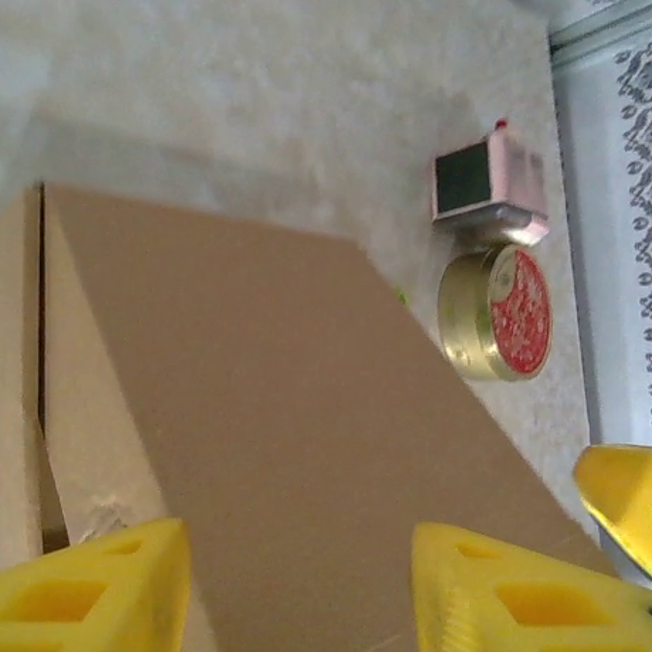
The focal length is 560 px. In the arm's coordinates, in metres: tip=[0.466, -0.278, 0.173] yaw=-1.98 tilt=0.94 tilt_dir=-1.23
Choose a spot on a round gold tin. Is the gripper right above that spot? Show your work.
Round gold tin: pixel (496, 313)
Spot straight below the gripper: (115, 503)
Offset right in the image ≈ 0.284 m
Offset up in the image ≈ 0.092 m
Image right, in the arm's axes = (cos(yaw), sin(yaw)) = (cos(-1.98), sin(-1.98)) = (-0.398, -0.917)
Image up, in the arm's axes = (-sin(yaw), cos(yaw)) = (0.917, -0.398)
Move = offset right * image right + offset up * image up = 0.284 * (-0.398, -0.917) + 0.092 * (0.917, -0.398) = (-0.029, -0.297) m
Goal = tip + move = (0.466, -0.278) + (-0.029, -0.297) = (0.437, -0.575) m
Distance to move = sqrt((-0.029)^2 + (-0.297)^2) = 0.298 m
Lined up (within 0.02 m)? 0.298 >= 0.02, so no
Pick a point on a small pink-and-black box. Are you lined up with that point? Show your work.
Small pink-and-black box: pixel (485, 183)
Spot straight below the gripper: (115, 503)
Offset right in the image ≈ 0.260 m
Offset up in the image ≈ 0.173 m
Image right, in the arm's axes = (cos(yaw), sin(yaw)) = (cos(-1.98), sin(-1.98)) = (-0.398, -0.917)
Image up, in the arm's axes = (-sin(yaw), cos(yaw)) = (0.917, -0.398)
Move = offset right * image right + offset up * image up = 0.260 * (-0.398, -0.917) + 0.173 * (0.917, -0.398) = (0.055, -0.307) m
Goal = tip + move = (0.466, -0.278) + (0.055, -0.307) = (0.521, -0.585) m
Distance to move = sqrt(0.055^2 + (-0.307)^2) = 0.312 m
Lined up (within 0.02 m)? 0.312 >= 0.02, so no
